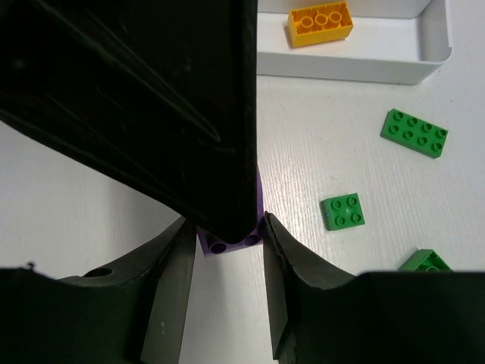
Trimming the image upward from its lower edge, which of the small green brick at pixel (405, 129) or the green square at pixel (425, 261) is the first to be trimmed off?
the green square
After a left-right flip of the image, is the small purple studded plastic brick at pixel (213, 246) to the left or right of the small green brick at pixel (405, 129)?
right
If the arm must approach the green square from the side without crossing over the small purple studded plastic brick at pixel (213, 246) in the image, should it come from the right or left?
right
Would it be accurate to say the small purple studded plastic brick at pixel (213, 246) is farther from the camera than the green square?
no
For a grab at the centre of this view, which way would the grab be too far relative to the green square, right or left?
left
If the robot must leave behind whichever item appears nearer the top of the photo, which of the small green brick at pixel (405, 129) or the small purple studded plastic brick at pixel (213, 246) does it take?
the small purple studded plastic brick
